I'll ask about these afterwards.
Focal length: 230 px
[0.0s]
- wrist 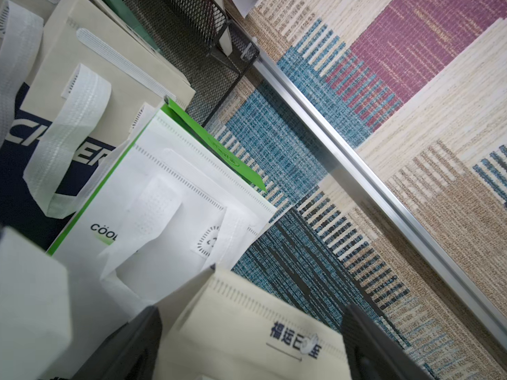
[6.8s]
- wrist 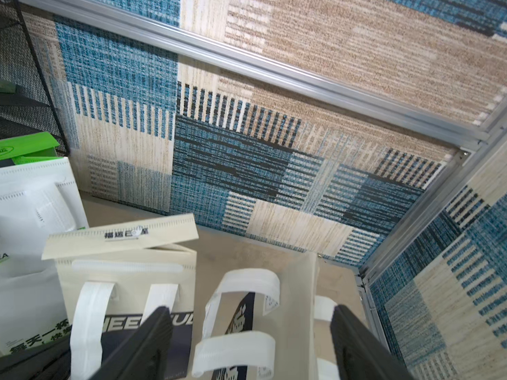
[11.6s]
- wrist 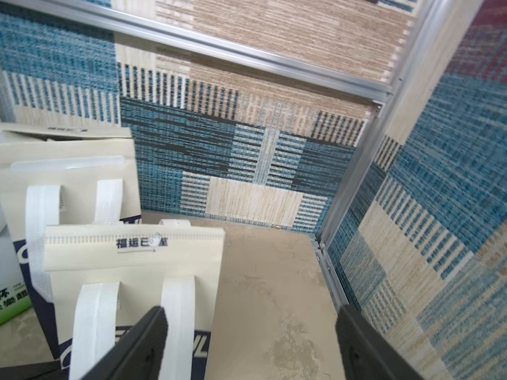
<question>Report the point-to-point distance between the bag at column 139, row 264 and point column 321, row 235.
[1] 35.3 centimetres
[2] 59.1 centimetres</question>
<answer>[2]</answer>
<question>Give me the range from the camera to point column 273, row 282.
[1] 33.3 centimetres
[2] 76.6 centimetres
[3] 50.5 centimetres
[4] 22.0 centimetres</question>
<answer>[3]</answer>
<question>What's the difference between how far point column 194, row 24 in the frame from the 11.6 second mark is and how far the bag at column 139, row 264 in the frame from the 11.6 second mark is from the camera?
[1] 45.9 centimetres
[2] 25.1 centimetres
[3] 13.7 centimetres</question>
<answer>[2]</answer>
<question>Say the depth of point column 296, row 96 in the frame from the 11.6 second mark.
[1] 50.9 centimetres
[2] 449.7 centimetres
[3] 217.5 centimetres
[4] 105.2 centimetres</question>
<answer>[1]</answer>
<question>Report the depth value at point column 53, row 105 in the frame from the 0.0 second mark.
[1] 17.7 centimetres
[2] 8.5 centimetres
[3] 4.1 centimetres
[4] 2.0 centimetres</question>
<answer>[1]</answer>
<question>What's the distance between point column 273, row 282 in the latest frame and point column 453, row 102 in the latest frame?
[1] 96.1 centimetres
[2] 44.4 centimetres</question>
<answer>[2]</answer>
